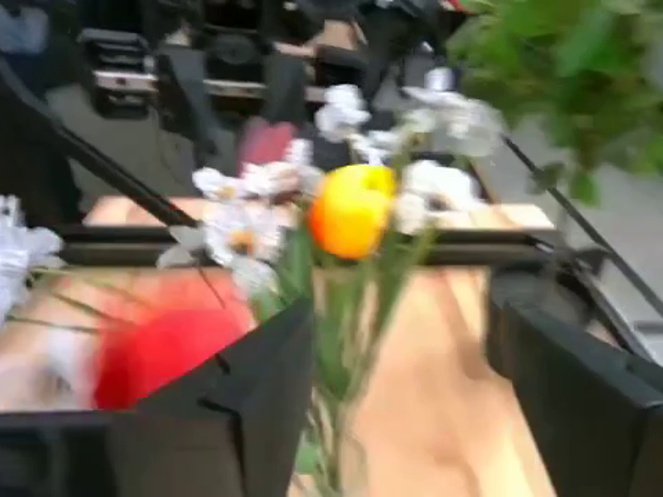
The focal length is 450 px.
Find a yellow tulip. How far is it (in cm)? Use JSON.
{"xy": [354, 207], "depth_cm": 17.2}
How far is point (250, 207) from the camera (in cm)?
17.6
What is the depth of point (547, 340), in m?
0.084
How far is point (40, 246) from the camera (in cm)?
55.0
